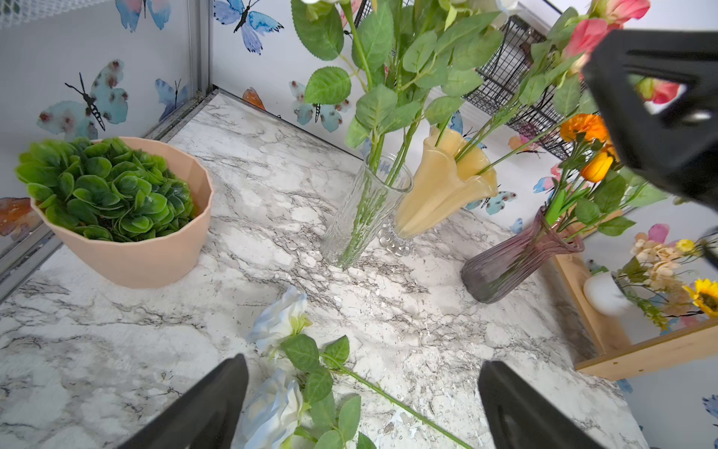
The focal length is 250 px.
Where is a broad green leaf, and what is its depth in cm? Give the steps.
Position in the image: (330, 83)
Endpoints: (306, 85), (350, 85)
Size in pixels = 350 − 306 = 44 px
Physical size ≈ 4.5 cm
Depth = focal length × physical size / size in pixels = 250 × 4.5 / 44 = 25.6 cm
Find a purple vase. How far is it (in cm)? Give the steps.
Position in the image: (492, 273)
Endpoints: (466, 286), (556, 232)
Size in pixels = √((556 − 466)² + (286 − 232)²) = 105 px
Physical size ≈ 19.7 cm
Depth = focal length × physical size / size in pixels = 250 × 19.7 / 105 = 46.9 cm
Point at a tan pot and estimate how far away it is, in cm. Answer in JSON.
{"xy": [146, 264], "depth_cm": 25.9}
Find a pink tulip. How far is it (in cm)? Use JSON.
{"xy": [622, 16], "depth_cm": 35.5}
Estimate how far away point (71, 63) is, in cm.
33.4
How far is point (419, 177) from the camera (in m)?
0.422
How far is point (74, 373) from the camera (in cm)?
24.9
